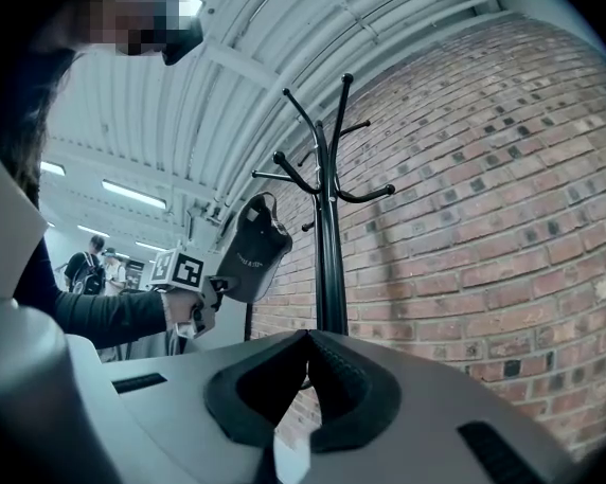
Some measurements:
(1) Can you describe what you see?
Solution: A black coat stand is in front of a brick wall, with a dark cap held up beside it by a gripper device in a person's hand, and other people are in the background.
(2) camera to the spot at 186,160 distance pls
Give it in millimetres.
Solution: 1805 mm
(3) whats closer to the camera the point @ 247,251 or the spot at 332,149
Solution: the spot at 332,149
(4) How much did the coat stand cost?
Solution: I can't tell the coat stand's price from the photo.
(5) Next: depth of the spot at 205,246 minus depth of the coat stand @ 331,251. Give it in millimetres.
Solution: 3251 mm
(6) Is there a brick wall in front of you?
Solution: Yes
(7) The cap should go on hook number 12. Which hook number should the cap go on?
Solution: The cap should go on hook number 12.
(8) The spot at 341,320 and the spot at 219,312: how much farther off is the second one in millimetres?
Solution: 735 mm
